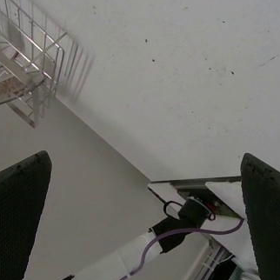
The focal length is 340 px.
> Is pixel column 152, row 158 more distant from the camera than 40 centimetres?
Yes.
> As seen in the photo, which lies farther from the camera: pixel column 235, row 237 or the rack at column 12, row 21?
Pixel column 235, row 237.
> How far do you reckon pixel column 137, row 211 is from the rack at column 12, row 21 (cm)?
Approximately 67.8 centimetres.
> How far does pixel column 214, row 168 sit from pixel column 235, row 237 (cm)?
Approximately 35.8 centimetres.
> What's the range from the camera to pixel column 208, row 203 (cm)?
Approximately 77.3 centimetres.
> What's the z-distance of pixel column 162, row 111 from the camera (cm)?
Approximately 56.7 centimetres.
